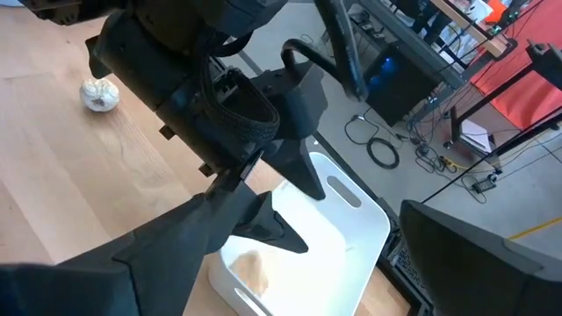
Is the gripper to the left of the whitish garlic bulb at pixel column 98, row 90 in the image? True or false?
=> False.
Is the gripper to the left of the white basket at pixel column 319, row 277 in the image? True or false?
=> True.
How far ahead along the tool axis is the whitish garlic bulb at pixel column 98, row 90 from the TCP?
=> About 0.241 m.
In the tool frame, what's the up-or-down component of the offset to the whitish garlic bulb at pixel column 98, row 90 from the tool axis?
=> Up 0.016 m.
Teleop check — nudging the hand 0.13 m forward, would it still be short of the white basket at pixel column 319, row 277? True or false?
=> True.
